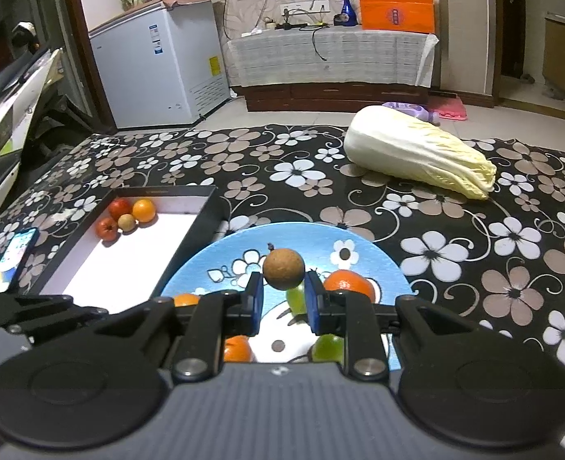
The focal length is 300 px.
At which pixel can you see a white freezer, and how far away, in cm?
(162, 72), 163.7 cm

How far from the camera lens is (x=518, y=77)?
2.08 meters

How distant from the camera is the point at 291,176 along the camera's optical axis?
16.40 inches

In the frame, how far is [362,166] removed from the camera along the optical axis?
39.6 centimetres

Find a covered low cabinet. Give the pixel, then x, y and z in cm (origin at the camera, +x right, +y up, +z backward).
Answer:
(329, 59), at (26.7, 94.4, -149.9)

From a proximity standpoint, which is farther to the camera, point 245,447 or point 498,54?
point 498,54

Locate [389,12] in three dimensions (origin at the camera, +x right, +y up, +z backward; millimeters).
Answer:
(563, 1118, -1215)

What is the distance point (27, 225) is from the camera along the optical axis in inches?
17.02

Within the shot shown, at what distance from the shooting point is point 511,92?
5.718 ft

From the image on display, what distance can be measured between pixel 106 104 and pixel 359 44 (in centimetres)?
188.7

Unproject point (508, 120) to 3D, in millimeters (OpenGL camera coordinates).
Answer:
(1476, 674, -1479)

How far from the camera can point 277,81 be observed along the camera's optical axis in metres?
1.70

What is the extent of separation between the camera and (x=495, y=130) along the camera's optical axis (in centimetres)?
139.0

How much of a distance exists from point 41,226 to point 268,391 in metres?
0.57

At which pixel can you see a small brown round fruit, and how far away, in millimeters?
(283,268), 146 millimeters

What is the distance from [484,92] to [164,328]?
2.27 m

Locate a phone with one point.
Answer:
[12, 260]

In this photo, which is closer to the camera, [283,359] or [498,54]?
[283,359]

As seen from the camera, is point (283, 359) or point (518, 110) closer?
point (283, 359)

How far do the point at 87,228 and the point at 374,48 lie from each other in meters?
1.59

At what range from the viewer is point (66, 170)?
59.1cm
